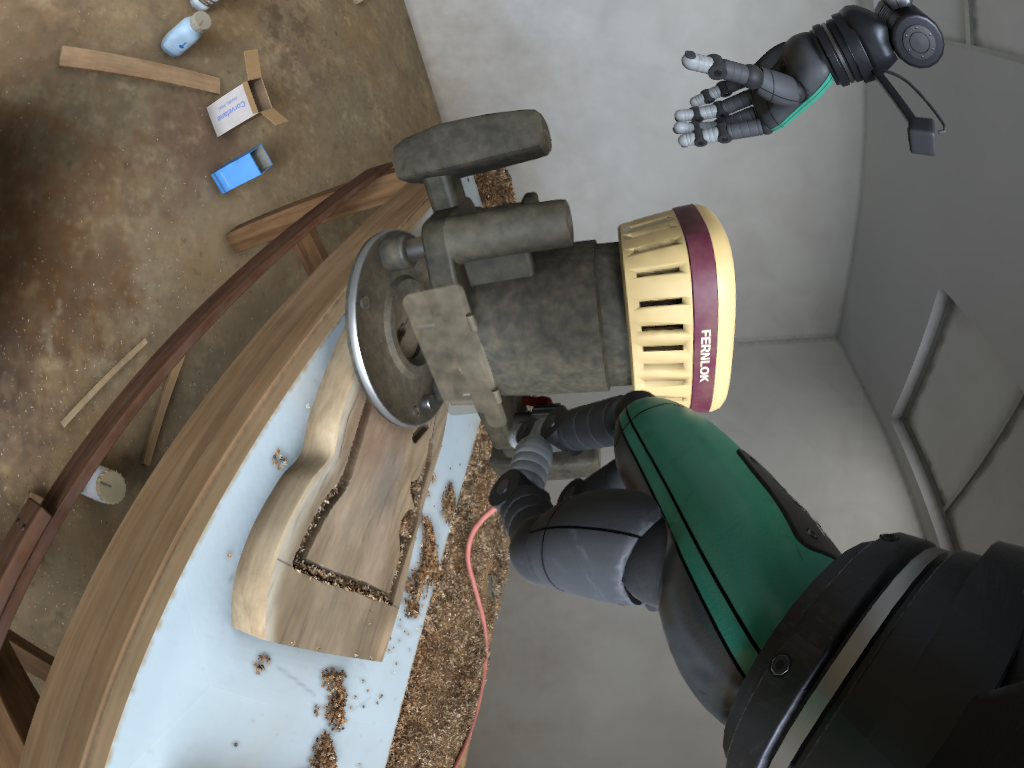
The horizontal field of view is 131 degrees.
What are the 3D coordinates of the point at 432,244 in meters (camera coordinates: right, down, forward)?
(-0.051, -0.090, 0.275)

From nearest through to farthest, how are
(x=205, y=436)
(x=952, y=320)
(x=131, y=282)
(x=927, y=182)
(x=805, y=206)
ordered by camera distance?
(x=205, y=436), (x=131, y=282), (x=927, y=182), (x=952, y=320), (x=805, y=206)

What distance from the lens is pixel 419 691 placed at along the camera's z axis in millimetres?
401

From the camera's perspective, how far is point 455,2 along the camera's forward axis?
74.11 inches

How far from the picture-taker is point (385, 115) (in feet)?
5.88

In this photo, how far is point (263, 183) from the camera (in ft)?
3.66

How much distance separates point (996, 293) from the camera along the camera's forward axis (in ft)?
3.47

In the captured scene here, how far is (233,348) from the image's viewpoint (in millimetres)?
1032

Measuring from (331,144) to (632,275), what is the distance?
1621 millimetres

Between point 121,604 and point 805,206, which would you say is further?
point 805,206

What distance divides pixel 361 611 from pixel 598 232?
9.371ft

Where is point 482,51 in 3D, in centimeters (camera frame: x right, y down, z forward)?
(-17.1, -192.8, 208.7)

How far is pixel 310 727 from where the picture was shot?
231 millimetres

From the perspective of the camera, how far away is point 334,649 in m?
0.24

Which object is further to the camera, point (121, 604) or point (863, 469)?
point (863, 469)

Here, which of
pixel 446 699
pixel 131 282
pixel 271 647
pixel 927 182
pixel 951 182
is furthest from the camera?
pixel 927 182

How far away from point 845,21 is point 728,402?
112.60 inches

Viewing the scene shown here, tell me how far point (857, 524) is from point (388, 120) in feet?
10.54

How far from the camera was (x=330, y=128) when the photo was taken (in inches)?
55.51

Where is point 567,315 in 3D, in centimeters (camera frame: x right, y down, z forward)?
(3.6, -4.4, 28.3)

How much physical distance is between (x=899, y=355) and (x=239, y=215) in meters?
3.27

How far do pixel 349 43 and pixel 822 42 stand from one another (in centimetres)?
198.1

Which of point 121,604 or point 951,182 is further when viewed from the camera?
point 951,182
